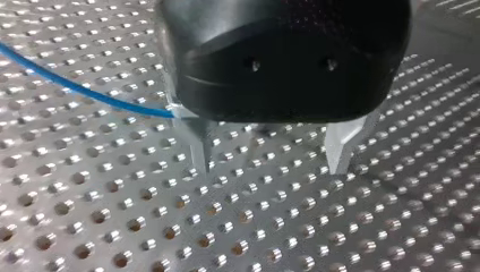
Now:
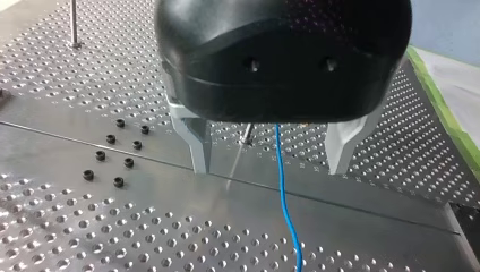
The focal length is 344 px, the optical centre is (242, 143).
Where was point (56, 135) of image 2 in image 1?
out of view
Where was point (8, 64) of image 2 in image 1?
out of view
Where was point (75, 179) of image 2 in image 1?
out of view
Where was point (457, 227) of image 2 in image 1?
out of view
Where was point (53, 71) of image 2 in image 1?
out of view
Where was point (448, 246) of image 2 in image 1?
out of view
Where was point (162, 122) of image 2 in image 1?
out of view
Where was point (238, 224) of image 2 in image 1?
hidden
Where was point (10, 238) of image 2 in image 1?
out of view
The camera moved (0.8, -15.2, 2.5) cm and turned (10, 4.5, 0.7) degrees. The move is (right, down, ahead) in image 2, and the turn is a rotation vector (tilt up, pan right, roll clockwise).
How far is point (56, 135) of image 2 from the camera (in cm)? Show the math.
Match in image 1: out of view, so can't triangulate
Estimated depth ≈ 38.5 cm
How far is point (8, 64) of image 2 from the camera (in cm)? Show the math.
Match in image 1: out of view, so can't triangulate
Estimated depth ≈ 45.6 cm
